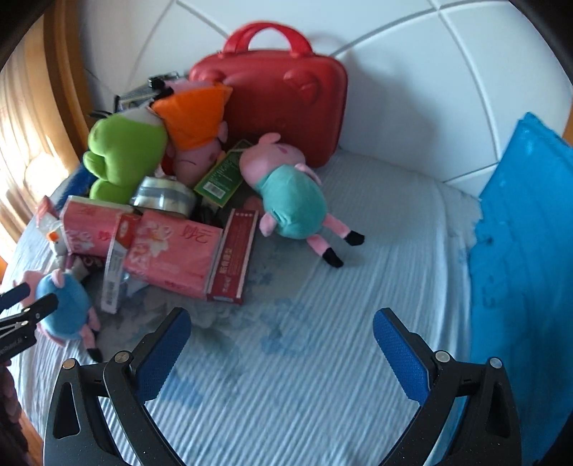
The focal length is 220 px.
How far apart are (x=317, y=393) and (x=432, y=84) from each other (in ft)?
1.85

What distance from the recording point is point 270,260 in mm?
305

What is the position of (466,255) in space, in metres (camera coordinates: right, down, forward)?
(0.357, 0.021, 0.319)

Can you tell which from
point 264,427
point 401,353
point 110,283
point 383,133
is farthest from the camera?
point 383,133

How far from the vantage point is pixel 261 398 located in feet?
0.66

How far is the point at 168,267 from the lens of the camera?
0.770ft

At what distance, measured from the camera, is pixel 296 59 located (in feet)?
0.82

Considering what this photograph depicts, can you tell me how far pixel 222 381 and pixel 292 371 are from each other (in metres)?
0.08

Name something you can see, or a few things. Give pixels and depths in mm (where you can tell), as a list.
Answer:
- green box [220,179]: 315 mm
- teal dress [290,194]: 269 mm
- dark red box [235,258]: 276 mm
- blue foam sheet [526,251]
- red carry case [287,97]: 281 mm

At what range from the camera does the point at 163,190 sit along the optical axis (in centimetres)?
25.4

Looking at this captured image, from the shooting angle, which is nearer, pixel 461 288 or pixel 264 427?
pixel 264 427

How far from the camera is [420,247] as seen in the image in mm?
327

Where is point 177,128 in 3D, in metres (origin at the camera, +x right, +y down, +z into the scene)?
(-0.151, -0.168, 0.261)

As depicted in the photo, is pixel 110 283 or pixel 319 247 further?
pixel 319 247

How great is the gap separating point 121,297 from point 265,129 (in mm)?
339

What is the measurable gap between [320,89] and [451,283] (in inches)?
14.70

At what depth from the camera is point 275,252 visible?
1.028 ft

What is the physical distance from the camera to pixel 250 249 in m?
0.29
